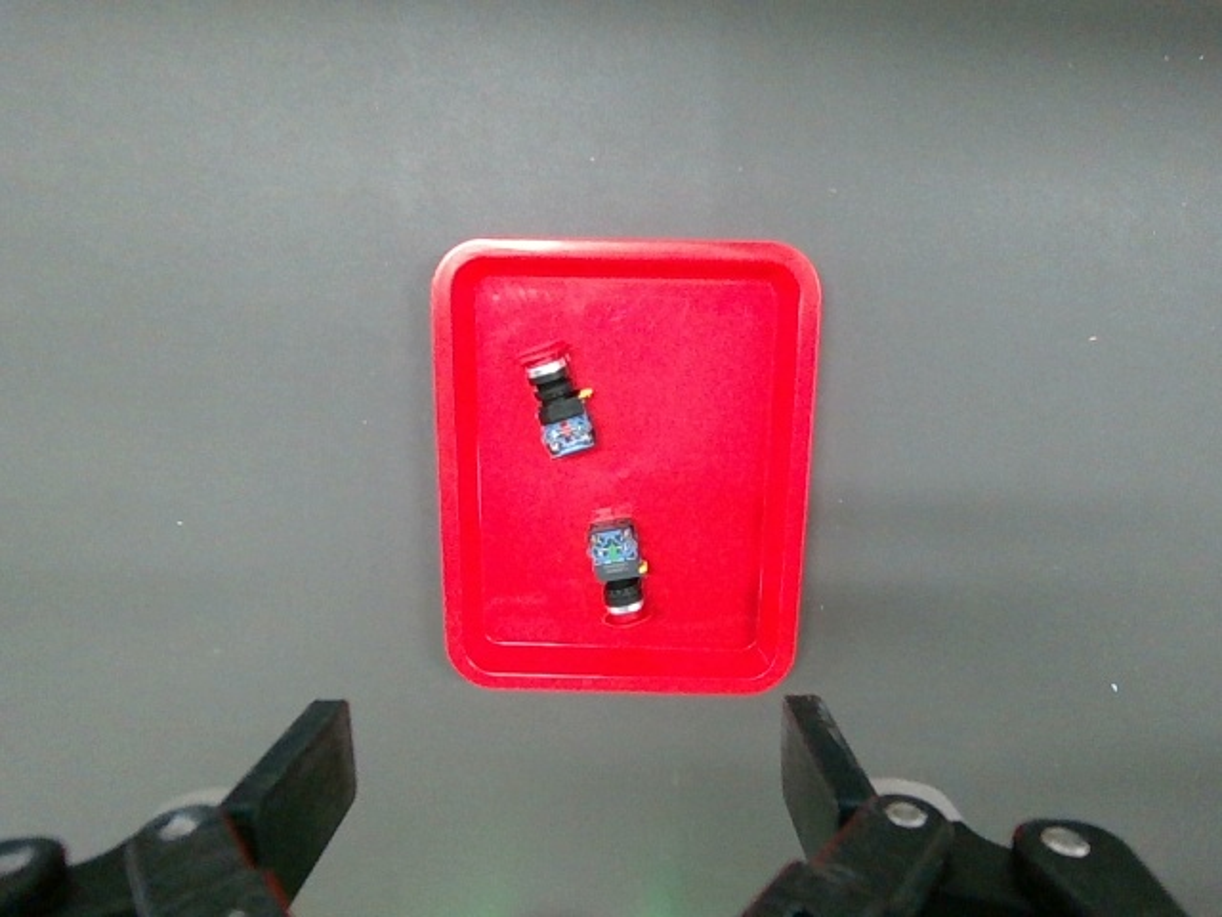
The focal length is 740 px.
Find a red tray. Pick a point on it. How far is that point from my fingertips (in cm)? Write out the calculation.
Where the fingertips would meet: pixel (570, 746), depth ≈ 16.4 cm
Red tray: pixel (690, 335), depth ≈ 53.4 cm
Forward = object depth - fingertip depth = 53.4 - 16.4 = 37.0 cm
Right of the fingertips ≈ 6.3 cm
Down from the fingertips ≈ -15.7 cm
Straight-line distance = √(forward² + right² + down²) = √(37.0² + 6.3² + (-15.7)²) = 40.7 cm
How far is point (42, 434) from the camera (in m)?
0.558
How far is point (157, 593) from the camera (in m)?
0.584
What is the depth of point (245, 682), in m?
0.599
